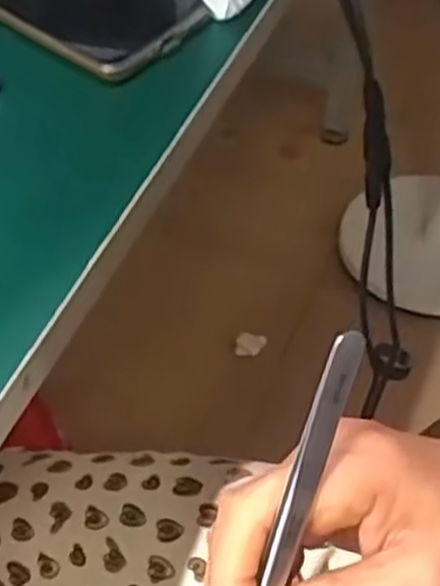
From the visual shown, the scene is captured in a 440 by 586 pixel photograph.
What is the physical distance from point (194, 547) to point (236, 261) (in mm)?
776

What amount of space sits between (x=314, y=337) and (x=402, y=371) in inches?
27.48

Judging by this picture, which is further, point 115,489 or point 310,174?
point 310,174

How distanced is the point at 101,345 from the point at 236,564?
0.908 m

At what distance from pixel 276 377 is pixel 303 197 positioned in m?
0.330

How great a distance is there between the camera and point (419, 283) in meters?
1.155

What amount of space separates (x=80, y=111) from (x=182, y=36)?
65 mm

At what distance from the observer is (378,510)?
23.6 centimetres

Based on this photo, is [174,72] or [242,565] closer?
[242,565]

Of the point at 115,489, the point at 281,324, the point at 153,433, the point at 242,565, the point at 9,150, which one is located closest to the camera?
the point at 242,565

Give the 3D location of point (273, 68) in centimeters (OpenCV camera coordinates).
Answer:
(7.1, -29.9, 114.9)

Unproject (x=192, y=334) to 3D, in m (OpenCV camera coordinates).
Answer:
(-0.043, 0.066, 1.221)

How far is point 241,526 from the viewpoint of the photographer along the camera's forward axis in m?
0.227

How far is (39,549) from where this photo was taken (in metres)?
0.497

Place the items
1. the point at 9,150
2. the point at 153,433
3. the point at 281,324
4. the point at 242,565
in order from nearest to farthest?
1. the point at 242,565
2. the point at 9,150
3. the point at 153,433
4. the point at 281,324

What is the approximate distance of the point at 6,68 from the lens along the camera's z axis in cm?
39.6

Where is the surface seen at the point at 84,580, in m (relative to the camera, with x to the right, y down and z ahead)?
(-0.085, 0.181, 0.474)

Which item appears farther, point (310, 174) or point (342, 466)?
point (310, 174)

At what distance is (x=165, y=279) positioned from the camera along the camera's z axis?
1189 mm

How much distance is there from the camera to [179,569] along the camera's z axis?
463mm

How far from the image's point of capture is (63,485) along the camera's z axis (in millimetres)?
519

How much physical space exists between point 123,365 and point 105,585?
26.40 inches

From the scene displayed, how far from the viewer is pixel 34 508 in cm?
51.2
